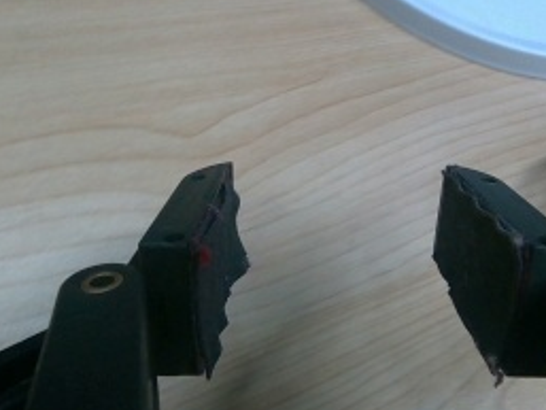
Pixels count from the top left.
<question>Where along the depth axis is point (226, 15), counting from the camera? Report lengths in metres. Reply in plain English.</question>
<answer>Point (226, 15) appears at a camera distance of 0.200 m.</answer>
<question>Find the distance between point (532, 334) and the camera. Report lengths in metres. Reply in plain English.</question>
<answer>The photo places point (532, 334) at a depth of 0.075 m.</answer>
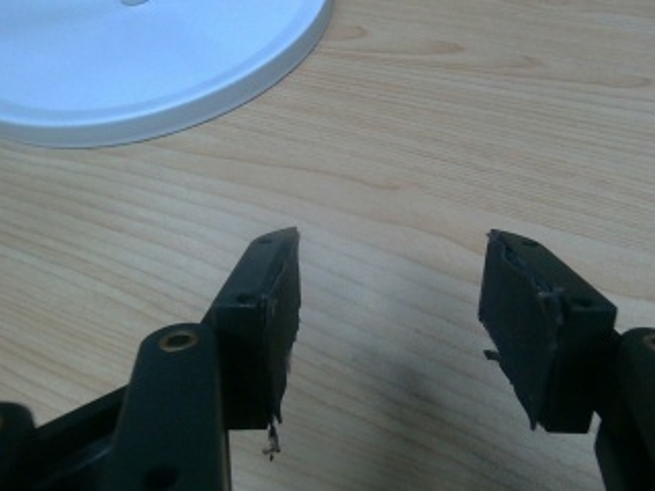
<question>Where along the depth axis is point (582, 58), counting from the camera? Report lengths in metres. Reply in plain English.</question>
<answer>Point (582, 58) appears at a camera distance of 0.202 m.</answer>
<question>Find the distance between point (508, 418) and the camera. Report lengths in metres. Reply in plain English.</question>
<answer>The photo places point (508, 418) at a depth of 0.123 m.</answer>
